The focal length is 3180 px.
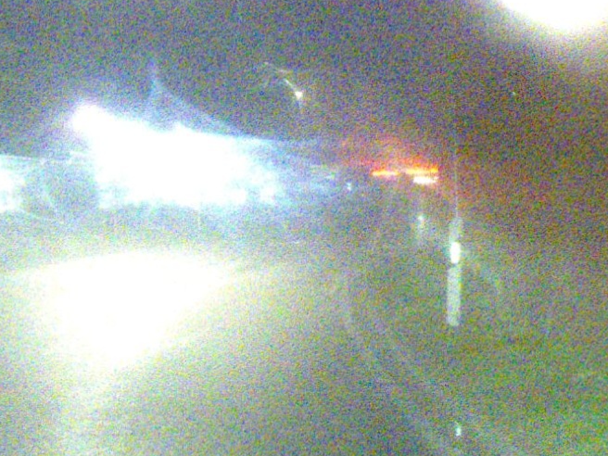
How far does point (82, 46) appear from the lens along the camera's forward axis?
7061 centimetres

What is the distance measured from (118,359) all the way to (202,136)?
17.2ft

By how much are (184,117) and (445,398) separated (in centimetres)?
4874

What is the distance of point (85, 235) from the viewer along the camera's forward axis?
70607 millimetres

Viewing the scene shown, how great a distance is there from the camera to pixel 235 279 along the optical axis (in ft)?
232

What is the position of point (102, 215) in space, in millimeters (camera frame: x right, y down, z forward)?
(-4487, -283, 70701)

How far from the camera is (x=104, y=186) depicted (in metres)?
70.6

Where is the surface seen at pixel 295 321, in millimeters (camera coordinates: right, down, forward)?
(-187, 2056, 70748)

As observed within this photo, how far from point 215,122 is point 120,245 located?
11.2 ft

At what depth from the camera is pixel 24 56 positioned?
7053 cm

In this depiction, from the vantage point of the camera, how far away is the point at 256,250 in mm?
70761

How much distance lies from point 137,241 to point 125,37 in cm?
450

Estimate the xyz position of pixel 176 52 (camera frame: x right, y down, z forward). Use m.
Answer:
(-2.83, -3.88, 70.58)

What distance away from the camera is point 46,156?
70552 mm

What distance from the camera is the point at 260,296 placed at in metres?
70.4

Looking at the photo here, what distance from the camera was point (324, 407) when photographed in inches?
843
